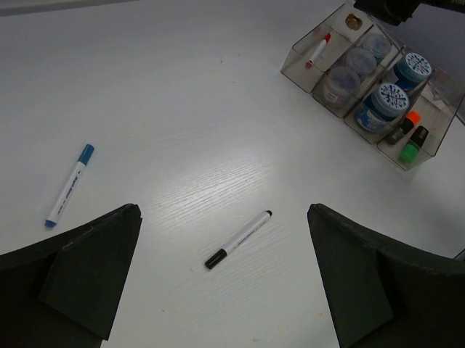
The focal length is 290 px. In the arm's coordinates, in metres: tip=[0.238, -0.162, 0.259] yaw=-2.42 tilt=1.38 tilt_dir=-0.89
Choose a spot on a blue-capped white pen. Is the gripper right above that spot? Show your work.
Blue-capped white pen: at (55, 214)
Spot straight below the gripper: (188, 278)
Gap right in the picture ≈ -0.172 m
Gap up in the picture ≈ 0.070 m
Picture right, in the arm's axes = (cos(yaw), sin(yaw)) = (cos(-2.42), sin(-2.42)) = (-0.751, -0.661)
Picture up, in the arm's axes = (-sin(yaw), cos(yaw)) = (0.661, -0.751)
Move = gap right × picture right + gap up × picture up = -0.172 × (-0.751, -0.661) + 0.070 × (0.661, -0.751) = (0.175, 0.061) m
Goal = tip + move = (0.238, -0.162) + (0.175, 0.061) = (0.413, -0.101) m
Distance to move = √(0.175² + 0.061²) = 0.185 m
Lined up (within 0.02 m)? 0.185 ≥ 0.02, so no
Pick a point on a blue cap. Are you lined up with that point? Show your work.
Blue cap: at (88, 151)
Spot straight below the gripper: (188, 278)
Gap right in the picture ≈ -0.152 m
Gap up in the picture ≈ 0.160 m
Picture right, in the arm's axes = (cos(yaw), sin(yaw)) = (cos(-2.42), sin(-2.42)) = (-0.751, -0.661)
Picture up, in the arm's axes = (-sin(yaw), cos(yaw)) = (0.661, -0.751)
Move = gap right × picture right + gap up × picture up = -0.152 × (-0.751, -0.661) + 0.160 × (0.661, -0.751) = (0.220, -0.020) m
Goal = tip + move = (0.238, -0.162) + (0.220, -0.020) = (0.458, -0.182) m
Distance to move = √(0.220² + (-0.020)²) = 0.221 m
Lined up (within 0.02 m)? 0.221 ≥ 0.02, so no
